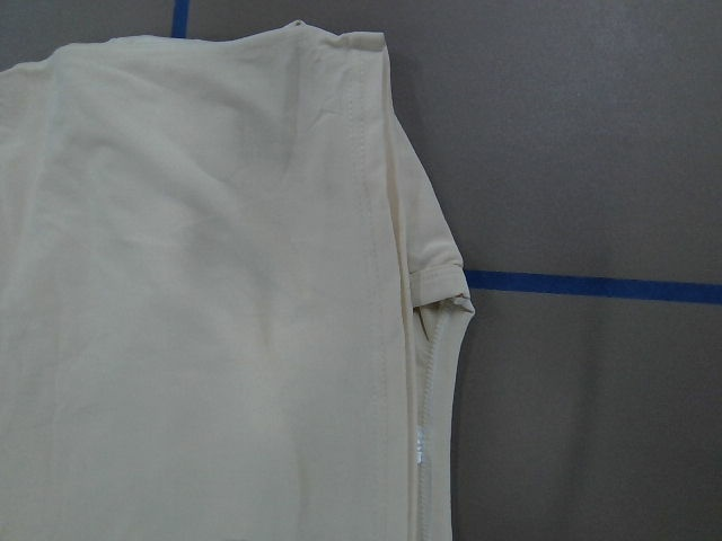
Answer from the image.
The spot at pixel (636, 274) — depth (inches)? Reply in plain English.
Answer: In camera coordinates, the spot at pixel (636, 274) has a depth of 10.6 inches.
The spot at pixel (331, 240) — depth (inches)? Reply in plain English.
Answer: In camera coordinates, the spot at pixel (331, 240) has a depth of 11.6 inches.
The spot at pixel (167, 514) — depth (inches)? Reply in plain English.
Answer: In camera coordinates, the spot at pixel (167, 514) has a depth of 11.6 inches.
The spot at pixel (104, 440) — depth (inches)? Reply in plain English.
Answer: In camera coordinates, the spot at pixel (104, 440) has a depth of 12.0 inches.
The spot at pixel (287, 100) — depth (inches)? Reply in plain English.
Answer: In camera coordinates, the spot at pixel (287, 100) has a depth of 12.2 inches.
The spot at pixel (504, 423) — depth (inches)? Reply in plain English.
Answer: In camera coordinates, the spot at pixel (504, 423) has a depth of 10.8 inches.
